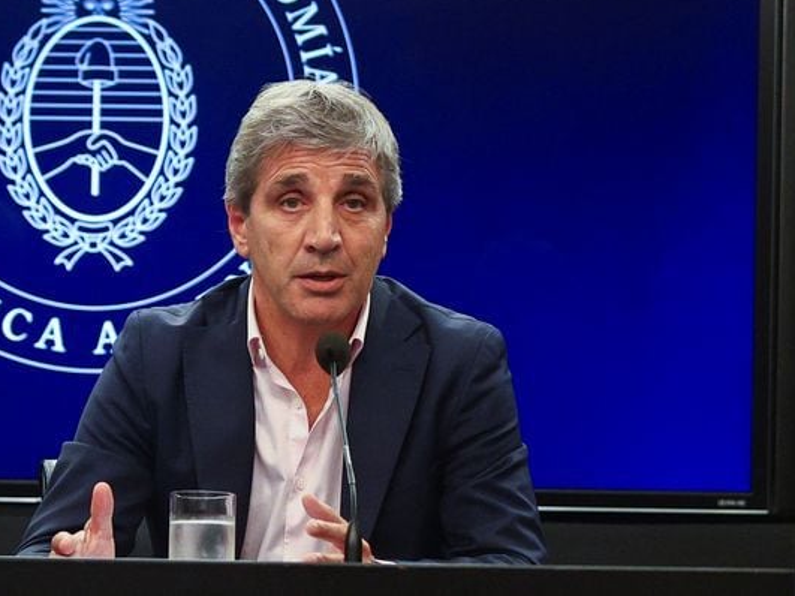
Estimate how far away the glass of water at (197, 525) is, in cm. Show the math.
Opposite edges: (201, 490), (201, 560)
Real size across the view ≈ 9.0 cm
Size in pixels = 560 - 490 = 70 px
Focal length ≈ 3040 px
Depth = focal length · real size / size in pixels = 3040 · 9.0 / 70 = 390.9 cm
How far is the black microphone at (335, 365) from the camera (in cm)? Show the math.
Opposite edges: (332, 333), (345, 561)
Real size across the view ≈ 31.1 cm
Size in pixels = √((345 - 332)² + (561 - 333)²) = 228 px
Depth = focal length · real size / size in pixels = 3040 · 31.1 / 228 = 414.7 cm
